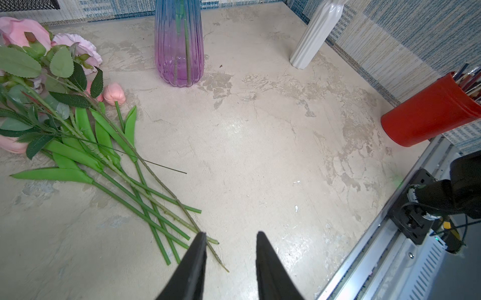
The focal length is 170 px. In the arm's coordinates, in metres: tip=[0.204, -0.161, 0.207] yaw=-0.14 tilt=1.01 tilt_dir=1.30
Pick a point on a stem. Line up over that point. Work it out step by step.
Stem: at (96, 183)
Where the gripper would land: (207, 247)
Error right in the picture ~ -0.176 m
Error up in the picture ~ 0.079 m
Picture right, in the arm's axes = (cos(yaw), sin(yaw)) = (cos(-0.14), sin(-0.14)) = (0.990, -0.140)
Picture up, in the arm's axes = (-sin(yaw), cos(yaw)) = (0.140, 0.990)
Move = error right * picture right + error up * picture up = -0.176 * (0.990, -0.140) + 0.079 * (0.140, 0.990) = (-0.163, 0.103) m
New position = tip + move = (0.204, -0.161) + (-0.163, 0.103) = (0.041, -0.058) m
Length of the move = sqrt((-0.163)**2 + 0.103**2) = 0.193 m
Lined up to begin with (within 0.02 m)? 0.193 >= 0.02, so no
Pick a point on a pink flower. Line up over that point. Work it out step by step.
Pink flower: at (62, 39)
Where the gripper would land: (207, 247)
Error right in the picture ~ -0.282 m
Error up in the picture ~ 0.300 m
Picture right, in the arm's axes = (cos(yaw), sin(yaw)) = (cos(-0.14), sin(-0.14)) = (0.990, -0.140)
Picture up, in the arm's axes = (-sin(yaw), cos(yaw)) = (0.140, 0.990)
Move = error right * picture right + error up * picture up = -0.282 * (0.990, -0.140) + 0.300 * (0.140, 0.990) = (-0.237, 0.336) m
New position = tip + move = (0.204, -0.161) + (-0.237, 0.336) = (-0.033, 0.175) m
Length of the move = sqrt((-0.237)**2 + 0.336**2) = 0.411 m
Lined up to begin with (within 0.02 m)? 0.411 >= 0.02, so no
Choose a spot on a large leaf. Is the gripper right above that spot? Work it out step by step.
Large leaf: at (62, 61)
Where the gripper would land: (207, 247)
Error right in the picture ~ -0.252 m
Error up in the picture ~ 0.240 m
Picture right, in the arm's axes = (cos(yaw), sin(yaw)) = (cos(-0.14), sin(-0.14)) = (0.990, -0.140)
Picture up, in the arm's axes = (-sin(yaw), cos(yaw)) = (0.140, 0.990)
Move = error right * picture right + error up * picture up = -0.252 * (0.990, -0.140) + 0.240 * (0.140, 0.990) = (-0.216, 0.273) m
New position = tip + move = (0.204, -0.161) + (-0.216, 0.273) = (-0.012, 0.112) m
Length of the move = sqrt((-0.216)**2 + 0.273**2) = 0.348 m
Lined up (within 0.02 m)? 0.348 >= 0.02, so no
